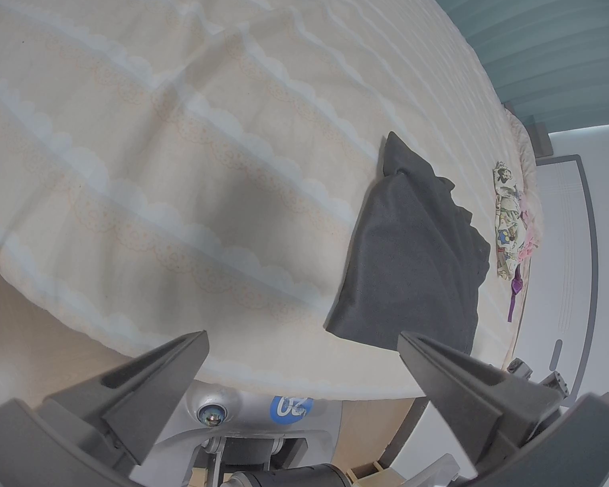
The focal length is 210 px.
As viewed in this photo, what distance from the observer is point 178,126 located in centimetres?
10.9

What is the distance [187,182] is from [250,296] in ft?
0.279

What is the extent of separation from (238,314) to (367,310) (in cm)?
10.6

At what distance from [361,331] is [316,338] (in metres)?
0.040

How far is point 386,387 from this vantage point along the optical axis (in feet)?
0.728

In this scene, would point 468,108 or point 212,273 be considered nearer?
point 212,273

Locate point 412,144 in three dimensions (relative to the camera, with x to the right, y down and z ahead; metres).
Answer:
(0.138, -0.125, 0.231)

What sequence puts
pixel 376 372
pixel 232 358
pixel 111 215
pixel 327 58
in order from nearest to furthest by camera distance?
pixel 111 215 < pixel 232 358 < pixel 327 58 < pixel 376 372

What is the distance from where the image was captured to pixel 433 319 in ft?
0.737

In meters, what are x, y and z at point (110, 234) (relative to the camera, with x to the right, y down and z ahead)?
(-0.114, -0.004, 0.093)

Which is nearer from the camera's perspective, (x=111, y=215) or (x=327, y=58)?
(x=111, y=215)

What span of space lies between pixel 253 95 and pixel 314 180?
8.2 centimetres

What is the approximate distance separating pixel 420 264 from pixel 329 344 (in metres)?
0.124

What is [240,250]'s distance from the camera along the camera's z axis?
13.2 centimetres

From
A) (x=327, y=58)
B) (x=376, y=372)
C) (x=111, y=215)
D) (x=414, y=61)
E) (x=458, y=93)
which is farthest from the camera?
(x=458, y=93)

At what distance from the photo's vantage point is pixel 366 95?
0.630ft

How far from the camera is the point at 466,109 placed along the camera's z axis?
1.200 feet

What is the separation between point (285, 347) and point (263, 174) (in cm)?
13.0

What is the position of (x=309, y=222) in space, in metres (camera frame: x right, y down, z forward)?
(0.004, -0.016, 0.158)

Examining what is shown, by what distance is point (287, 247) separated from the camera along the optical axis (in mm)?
149

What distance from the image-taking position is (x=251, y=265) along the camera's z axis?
0.136m

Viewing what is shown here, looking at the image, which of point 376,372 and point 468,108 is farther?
point 468,108

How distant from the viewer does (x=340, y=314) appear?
15.7 centimetres
